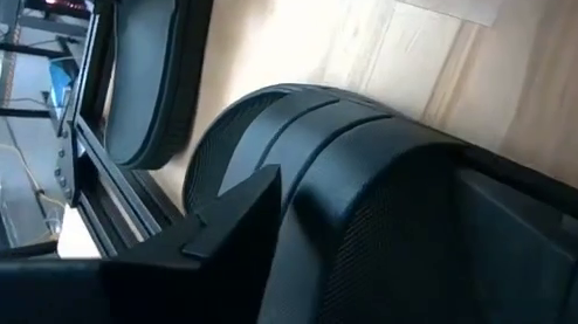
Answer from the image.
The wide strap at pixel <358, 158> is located 0.013 metres from the end effector's fingertips.
